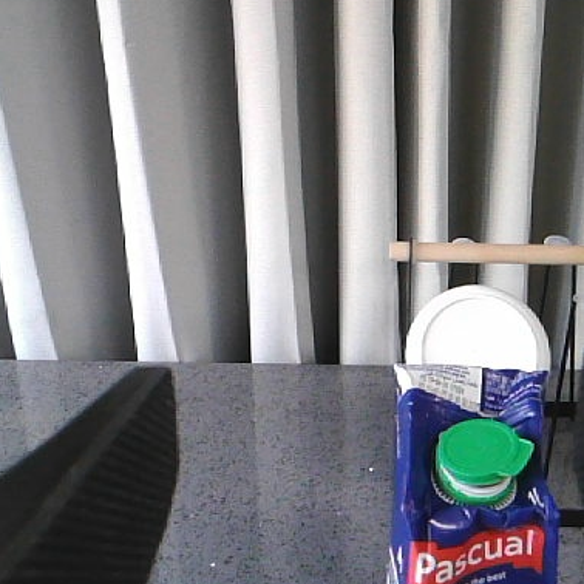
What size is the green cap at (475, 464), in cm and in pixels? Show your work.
Actual size ≈ 3.2 cm
Endpoints: (459, 499), (497, 421)
Size in the image = √((497 − 459)² + (499 − 421)²) = 87 px
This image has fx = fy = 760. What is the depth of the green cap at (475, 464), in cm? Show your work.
Depth = focal length × actual size / size in the image = 760 × 3.2 / 87 = 28.0 cm
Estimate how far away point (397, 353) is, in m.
0.705
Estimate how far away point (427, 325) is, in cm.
46.7
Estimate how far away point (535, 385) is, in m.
0.307
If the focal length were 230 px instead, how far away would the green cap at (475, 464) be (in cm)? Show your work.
Depth = focal length × actual size / size in the image = 230 × 3.2 / 87 = 8.5 cm
